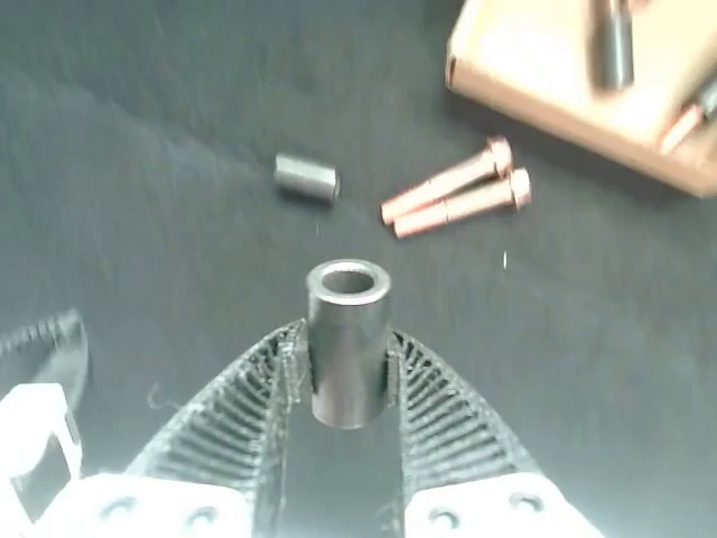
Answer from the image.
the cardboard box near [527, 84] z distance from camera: 238 millimetres
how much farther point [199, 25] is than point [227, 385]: 191 millimetres
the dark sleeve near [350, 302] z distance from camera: 114 millimetres
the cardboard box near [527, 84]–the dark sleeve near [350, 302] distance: 174 millimetres
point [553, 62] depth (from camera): 272 millimetres
